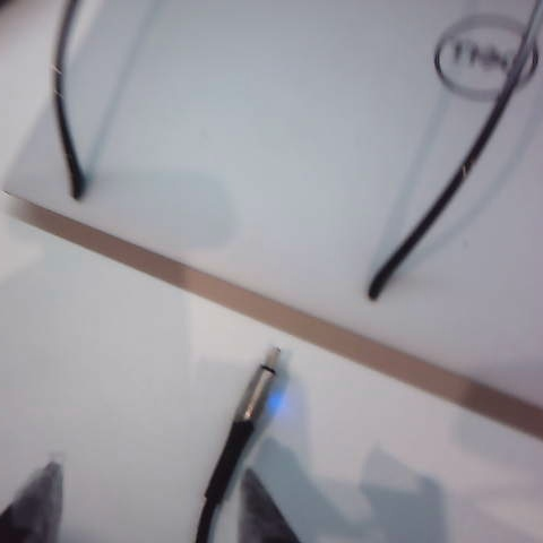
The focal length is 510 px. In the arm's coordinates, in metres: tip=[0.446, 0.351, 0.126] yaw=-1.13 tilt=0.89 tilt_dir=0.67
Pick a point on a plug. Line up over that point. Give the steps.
Plug: pixel (257, 390)
Going straight down, the gripper lands at: (237, 456)
Error right in the picture ~ 0.006 m
Error up in the picture ~ 0.020 m
Picture right, in the arm's axes = (cos(yaw), sin(yaw)) = (cos(-1.13), sin(-1.13)) = (0.427, -0.904)
Picture up, in the arm's axes = (-sin(yaw), cos(yaw)) = (0.904, 0.427)
Move = error right * picture right + error up * picture up = 0.006 * (0.427, -0.904) + 0.020 * (0.904, 0.427) = (0.021, 0.003) m
Goal = tip + move = (0.446, 0.351) + (0.021, 0.003) = (0.467, 0.354) m
Length of the move = sqrt(0.021**2 + 0.003**2) = 0.021 m
Lined up before the move (within 0.02 m)? 0.021 >= 0.02, so no
